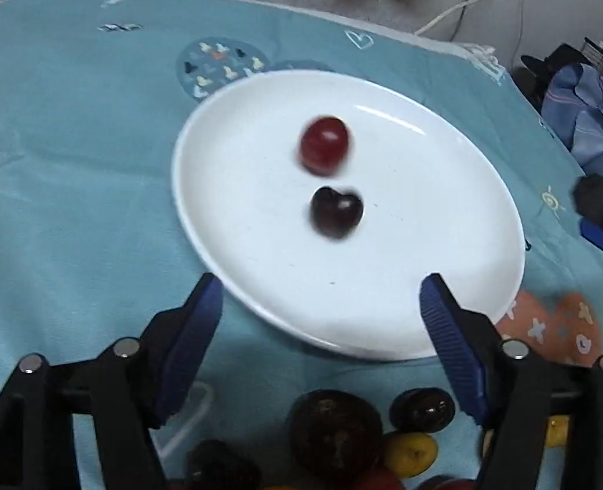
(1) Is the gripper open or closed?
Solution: Open.
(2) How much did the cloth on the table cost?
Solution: Can't tell from the photo.
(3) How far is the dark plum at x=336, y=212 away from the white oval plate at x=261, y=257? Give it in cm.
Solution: About 5.3 cm.
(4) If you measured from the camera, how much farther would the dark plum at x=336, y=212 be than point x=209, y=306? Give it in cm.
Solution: About 11.1 cm.
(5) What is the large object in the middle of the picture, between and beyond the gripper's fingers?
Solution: It is a white plate.
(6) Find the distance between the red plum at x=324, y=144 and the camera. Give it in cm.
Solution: About 23.9 cm.
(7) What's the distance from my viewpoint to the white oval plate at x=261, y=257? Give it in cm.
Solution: About 20.5 cm.
